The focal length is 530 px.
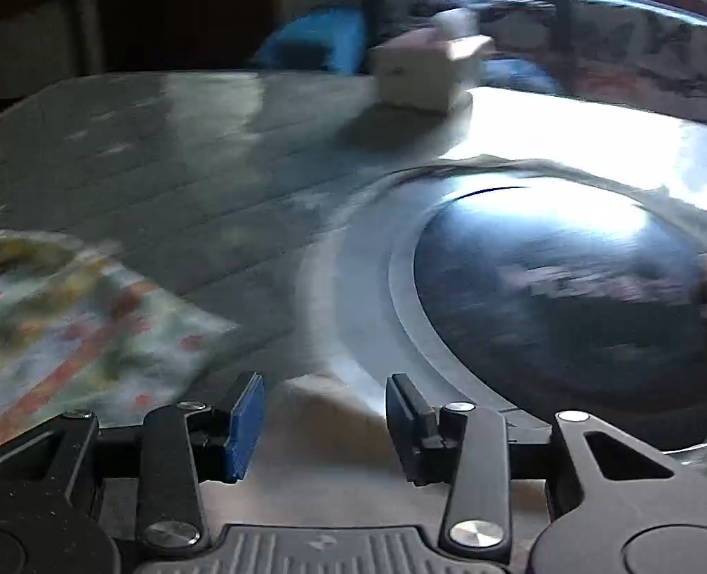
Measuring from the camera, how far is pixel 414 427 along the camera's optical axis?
110mm

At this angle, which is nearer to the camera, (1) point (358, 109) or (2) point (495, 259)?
(2) point (495, 259)

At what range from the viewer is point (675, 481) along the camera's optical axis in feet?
0.219

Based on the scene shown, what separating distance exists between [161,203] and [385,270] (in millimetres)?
158

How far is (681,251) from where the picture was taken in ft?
1.008

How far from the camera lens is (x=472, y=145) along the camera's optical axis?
0.413m

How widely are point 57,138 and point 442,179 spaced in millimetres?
350

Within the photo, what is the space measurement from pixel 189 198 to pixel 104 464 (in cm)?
26.8

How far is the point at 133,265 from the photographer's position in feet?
0.892

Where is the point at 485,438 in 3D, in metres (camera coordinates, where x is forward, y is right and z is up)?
(0.093, 0.025, -0.028)

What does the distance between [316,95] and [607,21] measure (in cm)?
156.6

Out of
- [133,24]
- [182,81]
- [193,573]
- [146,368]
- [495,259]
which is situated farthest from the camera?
[133,24]

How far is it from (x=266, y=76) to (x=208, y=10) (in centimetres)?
179.6

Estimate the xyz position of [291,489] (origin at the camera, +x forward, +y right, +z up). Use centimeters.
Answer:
(17.4, -2.1, -7.2)

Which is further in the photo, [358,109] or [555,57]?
[555,57]

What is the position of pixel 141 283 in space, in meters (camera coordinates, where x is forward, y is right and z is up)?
(0.253, -0.109, 0.001)

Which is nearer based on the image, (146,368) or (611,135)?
(146,368)

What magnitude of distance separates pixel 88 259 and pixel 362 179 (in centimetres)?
19.1

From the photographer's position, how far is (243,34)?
1.997 m

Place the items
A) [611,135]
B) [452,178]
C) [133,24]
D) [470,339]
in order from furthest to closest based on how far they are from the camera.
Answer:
[133,24]
[611,135]
[452,178]
[470,339]

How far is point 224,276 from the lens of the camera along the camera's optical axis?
26.9cm

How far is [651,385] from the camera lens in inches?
8.58

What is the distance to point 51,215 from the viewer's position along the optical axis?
1.018 feet
